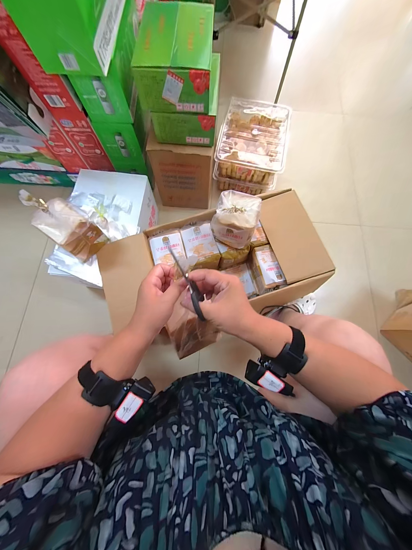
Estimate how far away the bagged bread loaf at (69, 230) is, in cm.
56.1
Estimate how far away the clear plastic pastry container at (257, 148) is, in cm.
89.9
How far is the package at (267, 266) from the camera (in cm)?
73.3
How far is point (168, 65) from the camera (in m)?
0.516
